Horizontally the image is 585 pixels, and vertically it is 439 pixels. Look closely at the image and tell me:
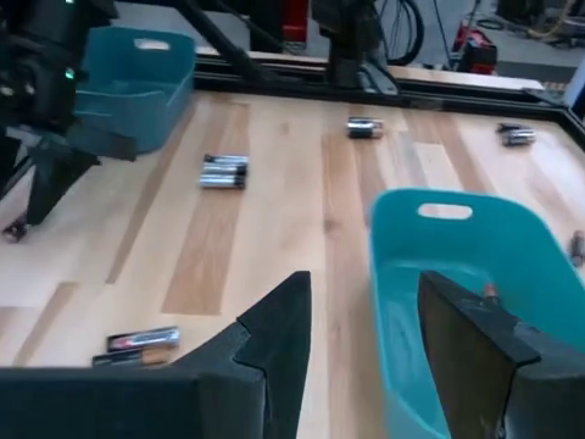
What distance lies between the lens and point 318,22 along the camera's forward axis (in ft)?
1.868

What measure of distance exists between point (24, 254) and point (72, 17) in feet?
0.676

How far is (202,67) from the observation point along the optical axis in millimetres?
642

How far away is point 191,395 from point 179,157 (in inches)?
18.63

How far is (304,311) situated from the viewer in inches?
3.48

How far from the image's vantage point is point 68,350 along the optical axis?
0.297m

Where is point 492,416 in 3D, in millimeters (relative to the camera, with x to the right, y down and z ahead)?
(33, 33, 62)

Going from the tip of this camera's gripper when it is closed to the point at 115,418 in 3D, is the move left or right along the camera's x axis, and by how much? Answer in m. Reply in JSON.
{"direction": "left", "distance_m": 0.036}

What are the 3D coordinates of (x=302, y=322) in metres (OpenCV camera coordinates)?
(0.002, 0.023, 0.088)

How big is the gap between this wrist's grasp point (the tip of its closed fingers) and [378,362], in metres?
0.216

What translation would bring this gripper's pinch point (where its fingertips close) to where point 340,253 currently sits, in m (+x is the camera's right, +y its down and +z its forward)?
(0.028, 0.013, 0.274)

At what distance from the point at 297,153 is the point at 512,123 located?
349 mm

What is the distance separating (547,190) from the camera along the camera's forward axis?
0.482 m

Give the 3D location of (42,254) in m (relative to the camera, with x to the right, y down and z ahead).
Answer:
(-0.219, 0.030, 0.362)

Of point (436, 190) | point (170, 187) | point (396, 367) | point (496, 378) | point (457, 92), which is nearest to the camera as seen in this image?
point (496, 378)

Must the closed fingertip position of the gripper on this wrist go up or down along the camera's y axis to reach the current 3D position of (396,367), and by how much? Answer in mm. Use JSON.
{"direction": "down", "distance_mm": 93}

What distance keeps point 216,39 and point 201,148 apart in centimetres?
18.1

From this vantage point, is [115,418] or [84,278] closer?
[115,418]

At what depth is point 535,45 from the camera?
11.824 ft

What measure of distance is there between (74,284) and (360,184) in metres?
0.305

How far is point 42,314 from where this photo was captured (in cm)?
31.8

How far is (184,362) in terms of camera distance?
0.205 feet

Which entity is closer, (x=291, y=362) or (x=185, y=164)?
(x=291, y=362)

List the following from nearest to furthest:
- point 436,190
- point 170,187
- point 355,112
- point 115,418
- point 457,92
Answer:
1. point 115,418
2. point 436,190
3. point 170,187
4. point 355,112
5. point 457,92

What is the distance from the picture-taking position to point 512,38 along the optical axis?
3713 mm

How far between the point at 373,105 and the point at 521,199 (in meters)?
0.271
